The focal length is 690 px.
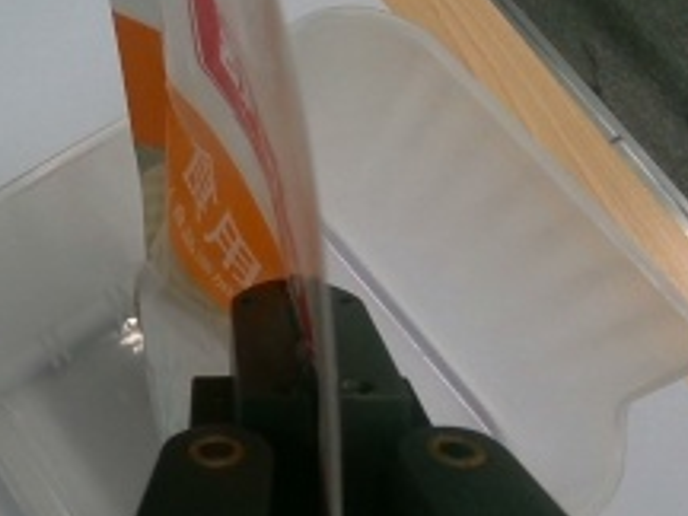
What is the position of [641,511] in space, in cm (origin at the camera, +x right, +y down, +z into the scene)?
(9.9, 8.6, 24.8)

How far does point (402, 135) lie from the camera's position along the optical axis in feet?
0.698

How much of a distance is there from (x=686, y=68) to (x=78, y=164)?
1285 mm

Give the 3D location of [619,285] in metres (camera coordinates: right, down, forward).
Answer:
(0.067, 0.007, 0.185)

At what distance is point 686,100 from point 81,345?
1.214 meters

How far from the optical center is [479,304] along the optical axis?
0.752 feet

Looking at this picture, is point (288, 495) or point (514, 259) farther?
point (514, 259)

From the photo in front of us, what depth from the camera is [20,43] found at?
0.847 feet

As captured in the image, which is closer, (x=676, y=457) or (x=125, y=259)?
(x=125, y=259)

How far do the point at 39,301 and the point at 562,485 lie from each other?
0.174m

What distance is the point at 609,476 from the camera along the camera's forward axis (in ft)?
0.725

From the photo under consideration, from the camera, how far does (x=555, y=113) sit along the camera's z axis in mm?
333

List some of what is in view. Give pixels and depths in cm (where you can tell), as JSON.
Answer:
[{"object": "packet", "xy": [234, 157]}, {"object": "frosted lid", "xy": [498, 281], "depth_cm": 21.7}]

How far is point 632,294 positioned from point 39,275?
0.151 m

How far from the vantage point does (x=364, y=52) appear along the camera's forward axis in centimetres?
19.8

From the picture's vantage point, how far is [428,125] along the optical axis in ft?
0.668

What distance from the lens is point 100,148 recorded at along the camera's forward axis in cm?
15.0

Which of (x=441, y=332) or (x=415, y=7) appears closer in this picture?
(x=441, y=332)
